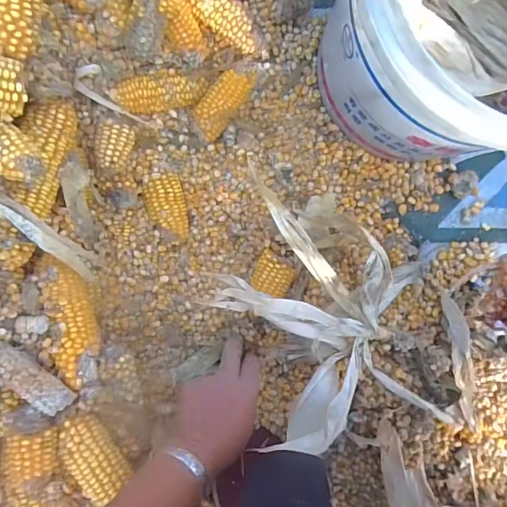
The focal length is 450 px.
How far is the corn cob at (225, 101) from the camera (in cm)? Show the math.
Opposite edges: (255, 70), (202, 137)
Actual size ~ 10.0 cm
Size in pixels = sqrt((255 - 202)**2 + (137 - 70)**2) = 85 px
Depth = focal length * actual size / size in pixels = 450 * 10.0 / 85 = 52.9 cm
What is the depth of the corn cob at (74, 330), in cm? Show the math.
Opposite edges: (59, 261), (77, 389)
Actual size ~ 13.1 cm
Size in pixels = sqrt((77 - 59)**2 + (389 - 261)**2) = 129 px
Depth = focal length * actual size / size in pixels = 450 * 13.1 / 129 = 45.7 cm
